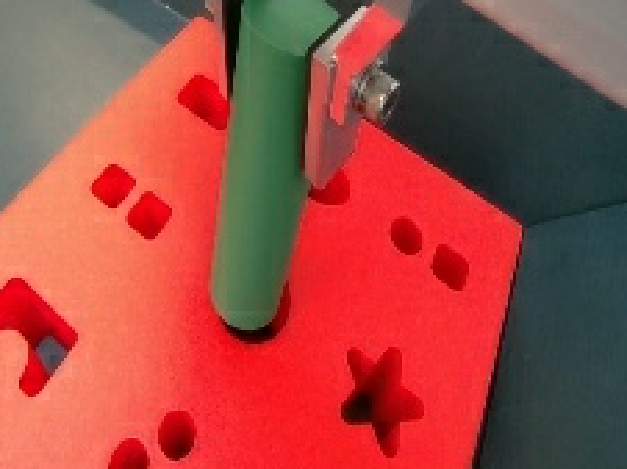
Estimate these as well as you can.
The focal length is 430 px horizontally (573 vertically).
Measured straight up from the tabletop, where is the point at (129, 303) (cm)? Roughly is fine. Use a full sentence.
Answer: Measured up from the tabletop, the point at (129, 303) is at 5 centimeters.
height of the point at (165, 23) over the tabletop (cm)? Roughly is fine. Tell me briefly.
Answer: The point at (165, 23) is 0 centimeters above the tabletop.
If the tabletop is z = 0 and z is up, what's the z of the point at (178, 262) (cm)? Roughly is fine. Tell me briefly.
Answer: The point at (178, 262) is 5 centimeters above the tabletop.
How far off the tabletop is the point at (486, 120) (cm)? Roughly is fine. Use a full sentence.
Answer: Relative to the tabletop, the height of the point at (486, 120) is 4 centimeters.
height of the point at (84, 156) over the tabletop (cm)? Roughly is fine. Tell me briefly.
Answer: The point at (84, 156) is 5 centimeters above the tabletop.
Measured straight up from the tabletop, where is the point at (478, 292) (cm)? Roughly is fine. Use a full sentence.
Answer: Measured up from the tabletop, the point at (478, 292) is at 4 centimeters.
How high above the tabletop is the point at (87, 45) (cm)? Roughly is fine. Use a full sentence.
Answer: Measured up from the tabletop, the point at (87, 45) is at 0 centimeters.
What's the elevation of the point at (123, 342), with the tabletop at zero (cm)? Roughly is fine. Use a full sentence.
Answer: Measured up from the tabletop, the point at (123, 342) is at 5 centimeters.
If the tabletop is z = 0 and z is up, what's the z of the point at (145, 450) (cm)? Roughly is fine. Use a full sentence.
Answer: Relative to the tabletop, the height of the point at (145, 450) is 4 centimeters.
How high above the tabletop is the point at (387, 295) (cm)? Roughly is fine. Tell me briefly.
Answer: The point at (387, 295) is 4 centimeters above the tabletop.
